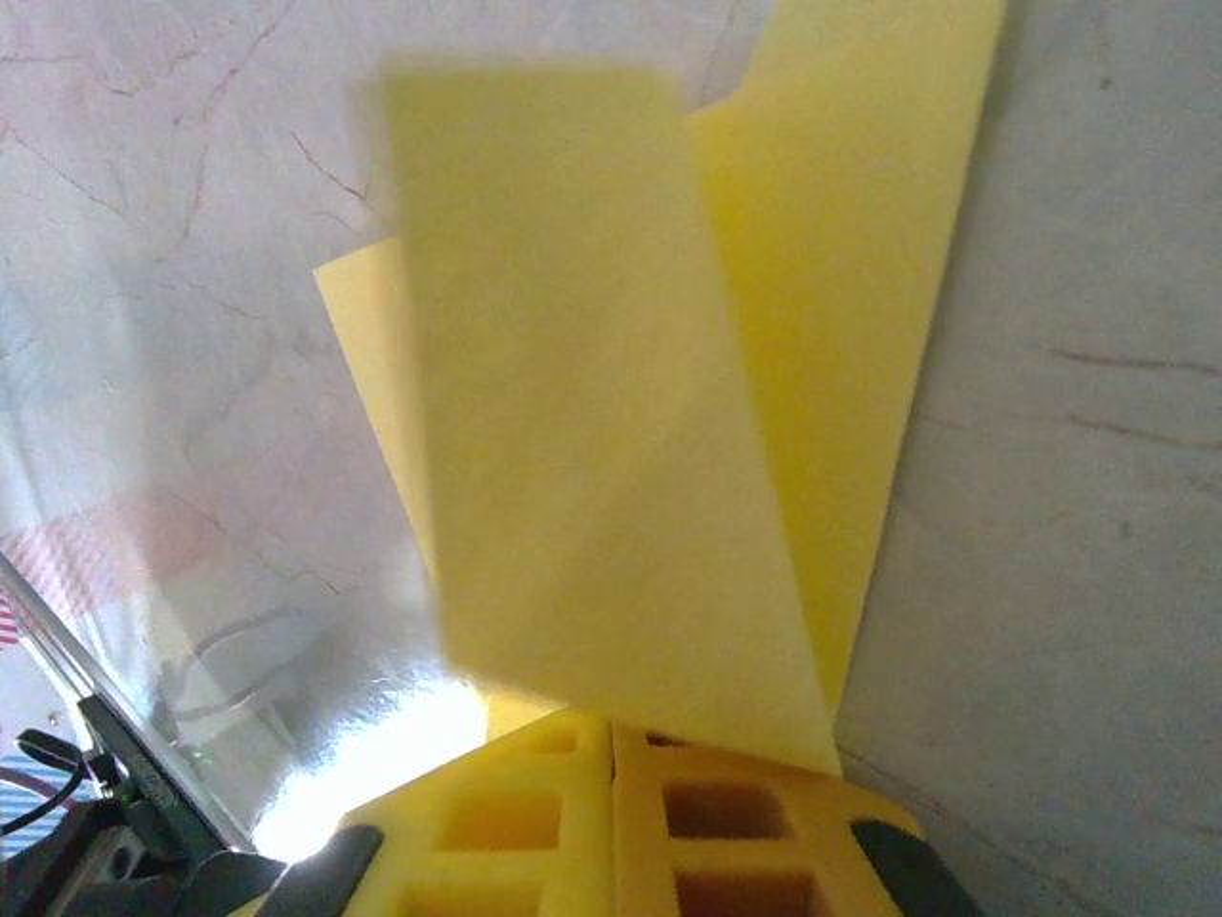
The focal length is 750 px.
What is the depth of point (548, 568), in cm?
8.0
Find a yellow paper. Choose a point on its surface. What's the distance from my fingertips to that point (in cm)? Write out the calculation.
Where the fingertips would meet: at (614, 744), depth ≈ 9.3 cm
Yellow paper: at (617, 574), depth ≈ 7.6 cm
Ahead = object depth − fingertip depth = 7.6 − 9.3 = -1.7 cm
Right of the fingertips ≈ 0.0 cm
Down from the fingertips ≈ -2.4 cm
Straight-line distance = √(ahead² + right² + down²) = √((-1.7)² + 0.0² + (-2.4)²) = 2.9 cm
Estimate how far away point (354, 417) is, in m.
0.111
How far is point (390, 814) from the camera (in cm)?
6.6
